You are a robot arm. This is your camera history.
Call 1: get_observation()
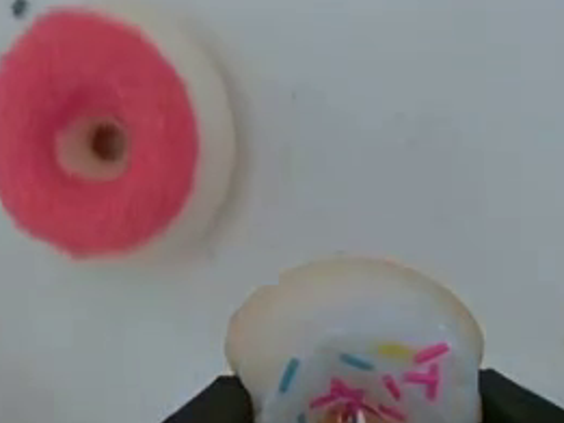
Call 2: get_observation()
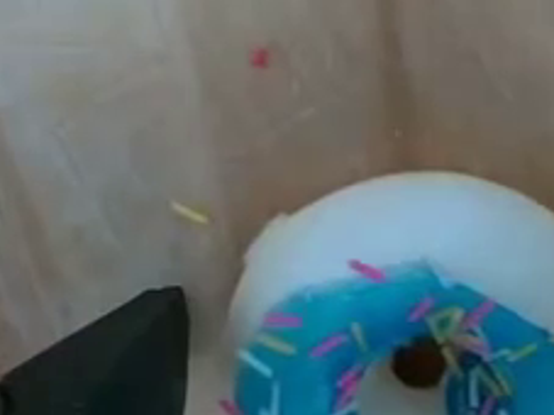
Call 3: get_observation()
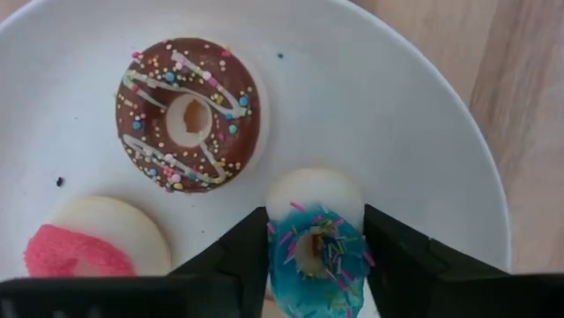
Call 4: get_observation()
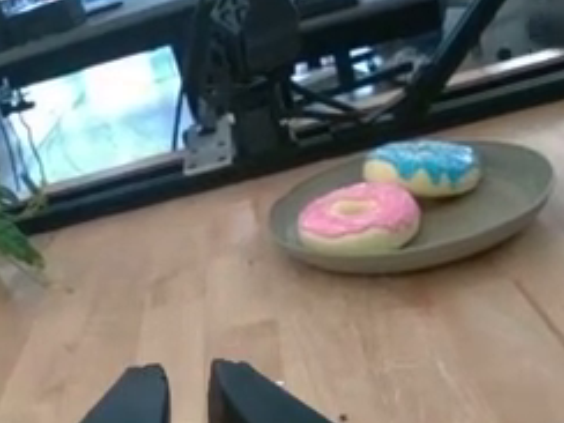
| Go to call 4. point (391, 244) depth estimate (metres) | 0.494 |
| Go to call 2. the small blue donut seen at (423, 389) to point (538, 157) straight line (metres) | 0.033 |
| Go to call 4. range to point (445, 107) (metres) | 0.708 |
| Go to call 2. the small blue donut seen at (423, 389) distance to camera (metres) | 0.101 |
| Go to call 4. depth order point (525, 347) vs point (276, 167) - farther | point (276, 167) |
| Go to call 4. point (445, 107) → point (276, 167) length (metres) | 0.153 |
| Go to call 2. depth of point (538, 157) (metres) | 0.094 |
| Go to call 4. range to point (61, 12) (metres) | 1.106 |
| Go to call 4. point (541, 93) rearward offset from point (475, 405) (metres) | 0.345 |
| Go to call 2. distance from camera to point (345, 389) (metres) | 0.091 |
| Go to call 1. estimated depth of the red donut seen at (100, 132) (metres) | 0.135 |
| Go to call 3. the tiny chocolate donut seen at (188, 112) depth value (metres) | 0.088 |
